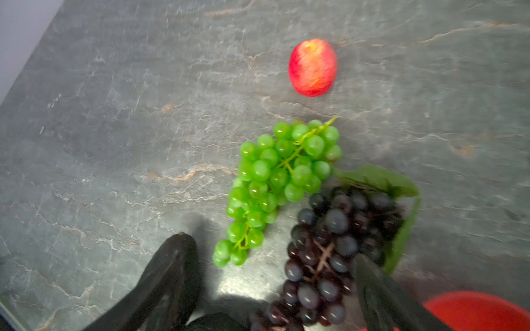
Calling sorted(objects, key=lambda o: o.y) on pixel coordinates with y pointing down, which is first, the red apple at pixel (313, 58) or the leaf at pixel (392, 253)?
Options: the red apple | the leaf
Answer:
the red apple
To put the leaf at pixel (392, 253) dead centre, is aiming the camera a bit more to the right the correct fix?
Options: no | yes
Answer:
yes
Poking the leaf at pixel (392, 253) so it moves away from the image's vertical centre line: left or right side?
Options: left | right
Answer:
left
